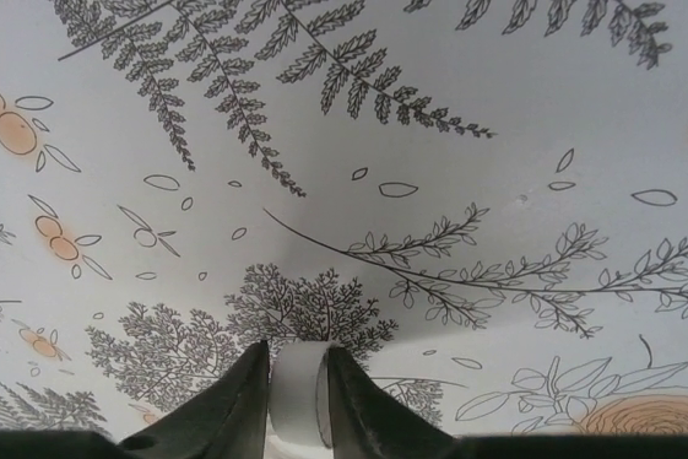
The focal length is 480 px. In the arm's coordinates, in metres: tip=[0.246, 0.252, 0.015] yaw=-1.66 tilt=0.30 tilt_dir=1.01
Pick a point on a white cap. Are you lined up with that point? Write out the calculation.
White cap: at (301, 400)
Going straight down, the gripper lands at: (297, 354)
Error right in the picture ≈ 0.006 m
Error up in the picture ≈ 0.001 m
Picture right, in the arm's axes = (cos(yaw), sin(yaw)) = (cos(-1.66), sin(-1.66)) = (-0.089, -0.996)
Picture up, in the arm's axes = (-sin(yaw), cos(yaw)) = (0.996, -0.089)
Move = error right × picture right + error up × picture up = 0.006 × (-0.089, -0.996) + 0.001 × (0.996, -0.089) = (0.000, -0.006) m
New position = tip + move = (0.246, 0.252) + (0.000, -0.006) = (0.246, 0.246) m
Distance to move = √(0.000² + (-0.006)²) = 0.006 m
Lined up (within 0.02 m)? 0.006 < 0.02, so yes
